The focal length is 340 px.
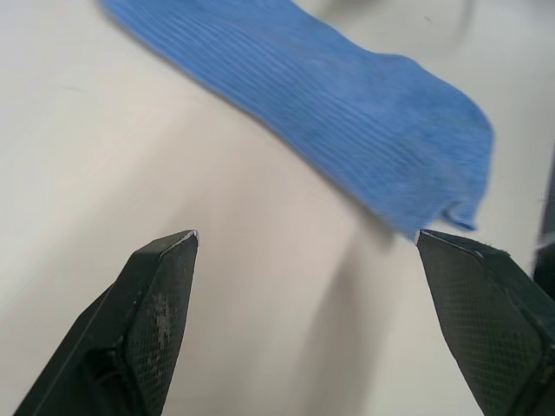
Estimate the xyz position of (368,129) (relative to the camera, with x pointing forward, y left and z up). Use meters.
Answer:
(0.150, -0.040, 0.034)

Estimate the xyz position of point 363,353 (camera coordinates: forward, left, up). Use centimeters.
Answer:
(11.6, -3.0, -5.0)

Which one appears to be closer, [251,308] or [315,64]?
[251,308]

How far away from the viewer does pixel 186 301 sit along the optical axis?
0.308ft

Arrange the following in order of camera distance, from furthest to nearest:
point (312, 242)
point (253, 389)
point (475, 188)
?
point (475, 188), point (312, 242), point (253, 389)

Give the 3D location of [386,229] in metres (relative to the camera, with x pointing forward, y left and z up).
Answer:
(0.139, -0.045, -0.009)

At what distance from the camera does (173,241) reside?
9.0 centimetres

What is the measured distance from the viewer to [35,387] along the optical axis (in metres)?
0.052

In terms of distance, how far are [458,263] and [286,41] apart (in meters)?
0.127

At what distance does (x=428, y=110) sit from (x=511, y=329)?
0.134 metres

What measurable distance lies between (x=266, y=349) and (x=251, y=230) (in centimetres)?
4.0

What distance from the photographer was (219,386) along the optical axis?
0.097m

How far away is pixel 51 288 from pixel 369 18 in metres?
0.203

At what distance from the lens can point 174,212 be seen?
117mm

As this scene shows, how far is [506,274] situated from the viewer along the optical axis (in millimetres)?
67

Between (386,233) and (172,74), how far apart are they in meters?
0.110

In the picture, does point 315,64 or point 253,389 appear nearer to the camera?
point 253,389

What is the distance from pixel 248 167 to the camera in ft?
0.439

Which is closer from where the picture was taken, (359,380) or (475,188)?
(359,380)

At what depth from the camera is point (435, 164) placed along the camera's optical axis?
155 millimetres

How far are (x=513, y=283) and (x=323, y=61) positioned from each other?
0.420ft

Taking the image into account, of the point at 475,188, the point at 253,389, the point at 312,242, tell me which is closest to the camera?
the point at 253,389

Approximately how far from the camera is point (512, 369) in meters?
0.061
